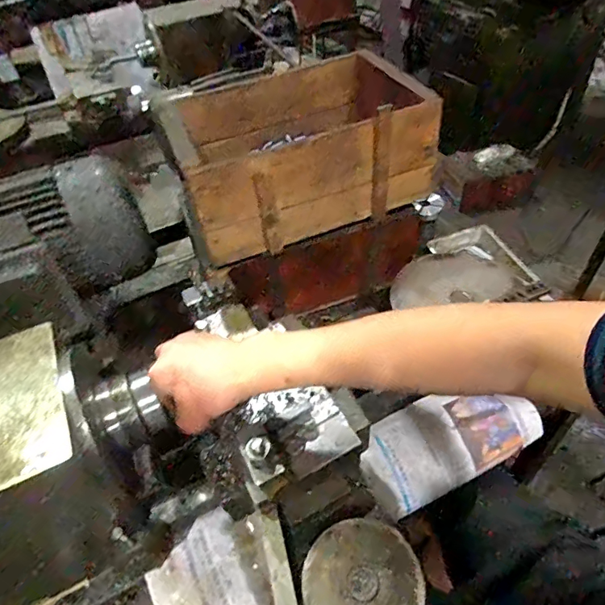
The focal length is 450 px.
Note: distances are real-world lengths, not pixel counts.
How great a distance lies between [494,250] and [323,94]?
1.382 feet

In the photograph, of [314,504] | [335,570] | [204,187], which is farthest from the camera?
[204,187]

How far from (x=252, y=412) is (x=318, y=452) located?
0.258 feet

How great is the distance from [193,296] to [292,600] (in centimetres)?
37.7

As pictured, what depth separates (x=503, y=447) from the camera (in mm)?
620

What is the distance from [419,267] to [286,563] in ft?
1.409

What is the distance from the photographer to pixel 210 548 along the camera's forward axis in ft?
1.770

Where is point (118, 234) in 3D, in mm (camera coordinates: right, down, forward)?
(-269, -99, 662)

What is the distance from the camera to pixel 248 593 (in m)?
0.536

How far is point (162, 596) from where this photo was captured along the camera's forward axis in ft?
1.707

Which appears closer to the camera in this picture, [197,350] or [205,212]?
[197,350]

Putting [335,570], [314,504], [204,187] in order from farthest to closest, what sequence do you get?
[204,187]
[314,504]
[335,570]

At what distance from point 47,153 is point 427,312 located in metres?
1.218

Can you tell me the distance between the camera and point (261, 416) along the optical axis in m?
0.461

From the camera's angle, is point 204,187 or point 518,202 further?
point 518,202

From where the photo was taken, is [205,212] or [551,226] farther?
[551,226]

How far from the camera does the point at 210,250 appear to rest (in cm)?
63.2

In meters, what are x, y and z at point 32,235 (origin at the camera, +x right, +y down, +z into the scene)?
(-0.357, -0.088, 0.601)

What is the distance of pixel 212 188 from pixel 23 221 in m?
0.263

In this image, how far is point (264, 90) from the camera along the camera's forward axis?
0.751m

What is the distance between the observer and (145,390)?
0.432 m

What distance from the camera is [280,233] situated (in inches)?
25.38

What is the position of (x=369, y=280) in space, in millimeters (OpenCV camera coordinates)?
(113, -38, 769)
